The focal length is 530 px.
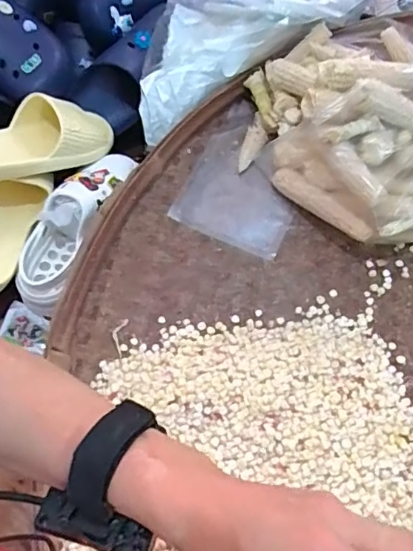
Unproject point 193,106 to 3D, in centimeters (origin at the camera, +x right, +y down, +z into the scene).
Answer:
(-1.8, -24.5, 76.1)

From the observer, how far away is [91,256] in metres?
0.66

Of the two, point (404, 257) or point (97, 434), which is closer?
point (97, 434)

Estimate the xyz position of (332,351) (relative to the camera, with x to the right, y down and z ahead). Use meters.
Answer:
(0.155, 0.092, 0.644)

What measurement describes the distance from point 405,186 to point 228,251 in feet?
0.81

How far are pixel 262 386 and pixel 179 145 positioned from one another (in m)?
0.35

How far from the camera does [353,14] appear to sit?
2.761ft

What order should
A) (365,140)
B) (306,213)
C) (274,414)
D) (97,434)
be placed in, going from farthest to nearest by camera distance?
1. (306,213)
2. (365,140)
3. (274,414)
4. (97,434)

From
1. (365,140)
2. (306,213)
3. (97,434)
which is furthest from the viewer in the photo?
(306,213)

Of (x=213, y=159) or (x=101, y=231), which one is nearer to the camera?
(x=101, y=231)

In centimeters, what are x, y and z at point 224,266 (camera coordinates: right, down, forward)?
(2.4, -1.2, 71.0)

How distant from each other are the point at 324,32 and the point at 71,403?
67.2 cm

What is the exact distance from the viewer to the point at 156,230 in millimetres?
728

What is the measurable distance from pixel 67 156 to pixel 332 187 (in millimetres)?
351

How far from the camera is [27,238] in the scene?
690 millimetres

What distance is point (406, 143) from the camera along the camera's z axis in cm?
66.8

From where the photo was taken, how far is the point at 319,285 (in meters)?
0.70

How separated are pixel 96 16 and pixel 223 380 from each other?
587 millimetres

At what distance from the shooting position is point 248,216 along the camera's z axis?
73.1 centimetres

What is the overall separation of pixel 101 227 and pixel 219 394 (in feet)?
0.84

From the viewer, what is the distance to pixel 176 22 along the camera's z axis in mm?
738

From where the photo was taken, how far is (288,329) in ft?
2.20
